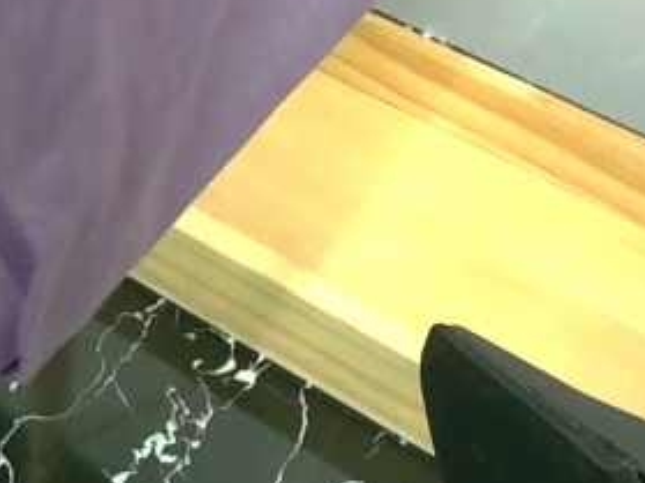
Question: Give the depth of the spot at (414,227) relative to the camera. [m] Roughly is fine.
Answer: 0.52

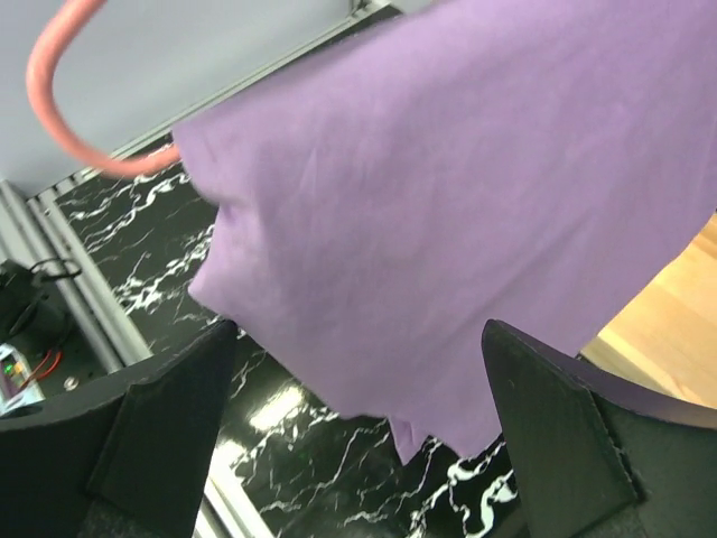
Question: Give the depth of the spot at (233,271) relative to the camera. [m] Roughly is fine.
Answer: 0.12

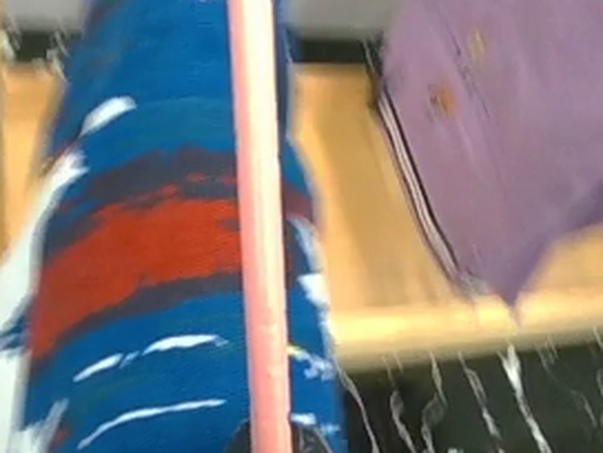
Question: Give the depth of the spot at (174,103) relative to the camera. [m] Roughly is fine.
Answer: 0.20

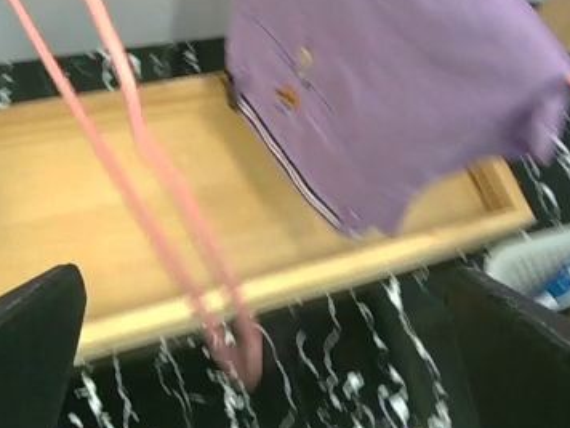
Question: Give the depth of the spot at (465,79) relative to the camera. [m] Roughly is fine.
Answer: 0.34

